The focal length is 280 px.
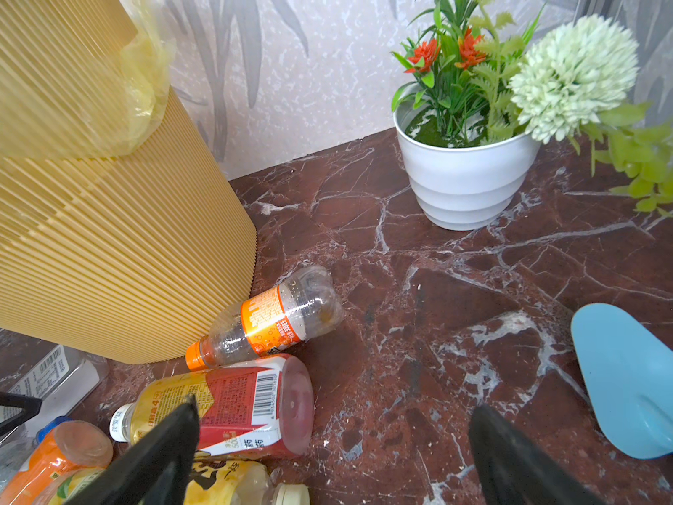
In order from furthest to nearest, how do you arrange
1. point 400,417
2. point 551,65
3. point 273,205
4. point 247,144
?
point 247,144 → point 273,205 → point 400,417 → point 551,65

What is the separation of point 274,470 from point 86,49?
0.317 m

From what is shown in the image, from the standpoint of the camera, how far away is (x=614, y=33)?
6.37 inches

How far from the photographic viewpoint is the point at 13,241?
16.3cm

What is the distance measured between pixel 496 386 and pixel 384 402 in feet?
0.297

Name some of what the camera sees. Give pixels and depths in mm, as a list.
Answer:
- red-and-yellow bottle (238, 402): 208 mm
- blue trowel (653, 394): 195 mm

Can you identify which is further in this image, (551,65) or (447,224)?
(447,224)

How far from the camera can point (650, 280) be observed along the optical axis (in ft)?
0.784

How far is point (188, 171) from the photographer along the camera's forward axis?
26.2 cm

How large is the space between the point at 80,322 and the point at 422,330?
0.997 ft

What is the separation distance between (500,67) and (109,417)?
0.487 m

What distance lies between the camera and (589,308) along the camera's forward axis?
21.7cm

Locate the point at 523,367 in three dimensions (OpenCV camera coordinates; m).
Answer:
(0.149, 0.086, 0.229)

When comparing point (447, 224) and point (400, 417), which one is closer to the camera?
point (400, 417)

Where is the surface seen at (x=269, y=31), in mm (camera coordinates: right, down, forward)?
(-91, -279, 383)

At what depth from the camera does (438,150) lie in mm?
227

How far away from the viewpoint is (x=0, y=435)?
26.1cm

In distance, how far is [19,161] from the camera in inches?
5.77
